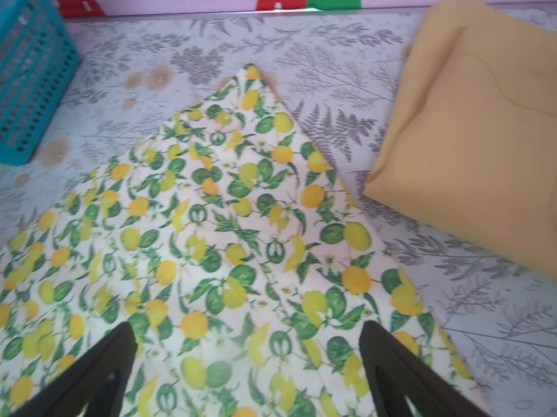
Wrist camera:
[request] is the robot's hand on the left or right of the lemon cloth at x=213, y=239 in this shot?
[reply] Right.
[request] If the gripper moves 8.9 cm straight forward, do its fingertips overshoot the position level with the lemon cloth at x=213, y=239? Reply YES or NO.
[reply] NO.
